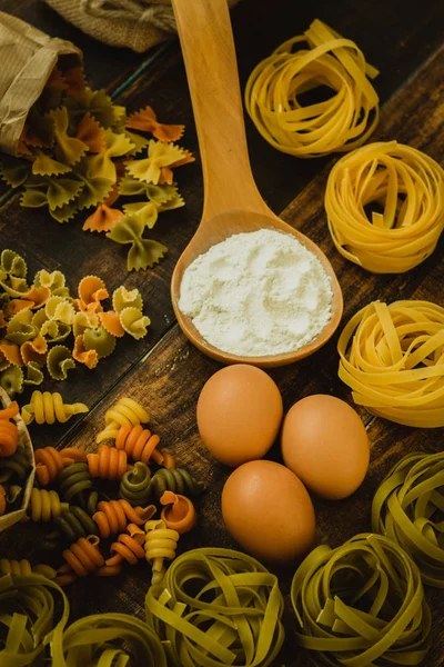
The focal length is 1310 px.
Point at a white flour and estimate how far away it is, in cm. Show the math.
Location: (258, 295)
Edge pixels: (180, 292), (332, 296)
Span in pixels = √((332 - 180)² + (296 - 292)²) = 152 px
Physical span ≈ 8.2 cm
Distance = focal length × physical span / span in pixels = 1310 × 8.2 / 152 = 70.7 cm
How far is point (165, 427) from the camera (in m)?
0.707
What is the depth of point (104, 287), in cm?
73.9
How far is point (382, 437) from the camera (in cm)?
71.0
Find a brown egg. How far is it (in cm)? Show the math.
Location: (239, 414)
Edge pixels: (232, 466), (245, 364)
Span in pixels = √((245 - 232)² + (466 - 364)²) = 103 px
Physical span ≈ 5.3 cm
Distance = focal length × physical span / span in pixels = 1310 × 5.3 / 103 = 67.4 cm
